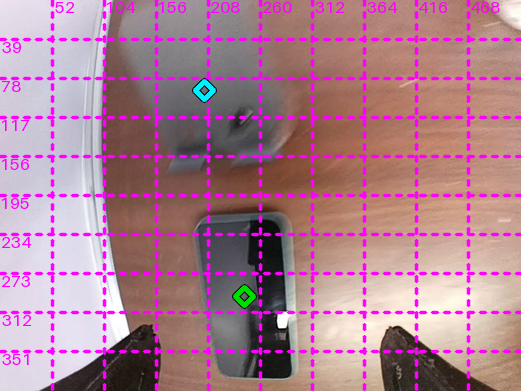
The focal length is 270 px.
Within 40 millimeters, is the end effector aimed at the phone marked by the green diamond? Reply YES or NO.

NO.

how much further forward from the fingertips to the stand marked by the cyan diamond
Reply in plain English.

The gripper's remaining advance to be level with the stand marked by the cyan diamond is 162 millimeters.

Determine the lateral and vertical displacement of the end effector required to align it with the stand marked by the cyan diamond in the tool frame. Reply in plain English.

The end effector points straight at the stand marked by the cyan diamond after shifting 54 millimeters to the left and 85 millimeters up.

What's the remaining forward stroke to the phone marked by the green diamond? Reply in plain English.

The forward distance from the fingertips along the tool axis to the phone marked by the green diamond is 96 millimeters.

